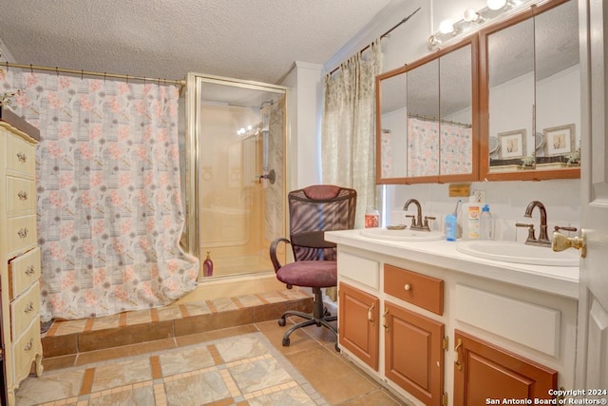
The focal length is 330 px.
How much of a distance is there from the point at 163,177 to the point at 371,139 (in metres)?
1.76

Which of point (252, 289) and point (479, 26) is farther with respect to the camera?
point (252, 289)

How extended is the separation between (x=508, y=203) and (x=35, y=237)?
266 centimetres

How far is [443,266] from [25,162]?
2191mm

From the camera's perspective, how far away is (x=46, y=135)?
8.12ft

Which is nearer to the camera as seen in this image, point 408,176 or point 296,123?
point 408,176

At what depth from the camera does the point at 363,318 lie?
1842 millimetres

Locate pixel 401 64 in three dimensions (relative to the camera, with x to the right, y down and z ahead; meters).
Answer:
(0.69, -0.98, 2.32)

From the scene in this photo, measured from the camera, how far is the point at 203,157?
11.1 ft

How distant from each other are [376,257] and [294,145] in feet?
6.17

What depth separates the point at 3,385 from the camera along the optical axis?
1.52m

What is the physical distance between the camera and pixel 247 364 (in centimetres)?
206

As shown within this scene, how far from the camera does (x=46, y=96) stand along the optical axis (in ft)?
8.13

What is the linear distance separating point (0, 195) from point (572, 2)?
8.57 ft

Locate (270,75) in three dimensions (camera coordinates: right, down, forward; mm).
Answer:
(-368, -1387, 3594)

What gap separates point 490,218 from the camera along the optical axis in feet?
5.52

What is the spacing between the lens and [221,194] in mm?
3529

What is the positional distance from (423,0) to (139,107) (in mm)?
2296

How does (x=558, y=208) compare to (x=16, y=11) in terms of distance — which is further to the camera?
(x=16, y=11)

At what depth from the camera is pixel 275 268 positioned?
8.07 feet

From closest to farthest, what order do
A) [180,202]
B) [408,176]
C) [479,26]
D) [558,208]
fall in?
[558,208] → [479,26] → [408,176] → [180,202]

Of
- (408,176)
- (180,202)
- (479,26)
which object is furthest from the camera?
(180,202)

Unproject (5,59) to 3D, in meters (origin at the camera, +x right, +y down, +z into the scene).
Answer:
(-2.54, -1.22, 2.80)
